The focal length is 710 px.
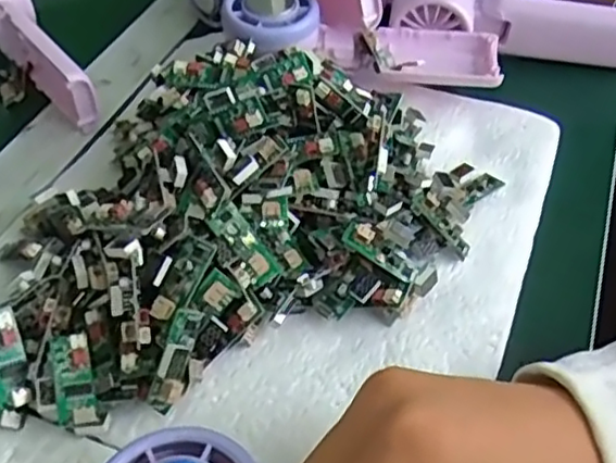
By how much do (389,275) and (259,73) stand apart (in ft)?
0.418

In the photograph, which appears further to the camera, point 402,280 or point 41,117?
point 41,117

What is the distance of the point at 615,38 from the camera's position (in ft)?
1.461

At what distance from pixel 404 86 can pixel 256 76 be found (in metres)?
0.099

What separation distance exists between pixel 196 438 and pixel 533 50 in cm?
34.6

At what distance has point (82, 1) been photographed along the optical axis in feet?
2.053

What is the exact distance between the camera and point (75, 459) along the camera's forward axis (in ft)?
0.951

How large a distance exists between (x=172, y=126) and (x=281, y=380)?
0.130 m

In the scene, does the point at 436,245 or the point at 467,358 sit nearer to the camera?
the point at 467,358

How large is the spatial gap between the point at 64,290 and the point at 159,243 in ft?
0.161

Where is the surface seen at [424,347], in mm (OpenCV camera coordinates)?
(53, 52, 319)

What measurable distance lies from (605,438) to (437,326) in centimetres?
12.0

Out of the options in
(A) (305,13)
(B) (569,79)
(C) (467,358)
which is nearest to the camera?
(C) (467,358)

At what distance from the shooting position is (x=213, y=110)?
1.110ft

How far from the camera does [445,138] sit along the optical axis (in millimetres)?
405

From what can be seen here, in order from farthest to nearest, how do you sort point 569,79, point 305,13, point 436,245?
point 569,79 → point 305,13 → point 436,245

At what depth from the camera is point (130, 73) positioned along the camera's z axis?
1.508 feet

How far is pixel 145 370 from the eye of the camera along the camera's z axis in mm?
295

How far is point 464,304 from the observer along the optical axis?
33.3 centimetres

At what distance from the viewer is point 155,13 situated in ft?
1.659

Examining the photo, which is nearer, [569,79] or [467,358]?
[467,358]

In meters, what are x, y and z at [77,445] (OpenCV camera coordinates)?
(-0.091, 0.085, 0.294)

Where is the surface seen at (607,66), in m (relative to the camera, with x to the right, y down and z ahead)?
(0.204, -0.112, 0.463)
